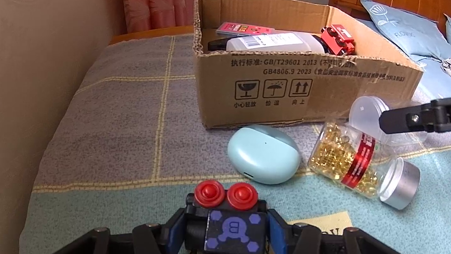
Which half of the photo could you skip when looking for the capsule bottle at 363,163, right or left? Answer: left
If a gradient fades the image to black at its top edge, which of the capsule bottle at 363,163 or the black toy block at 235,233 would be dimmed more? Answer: the capsule bottle
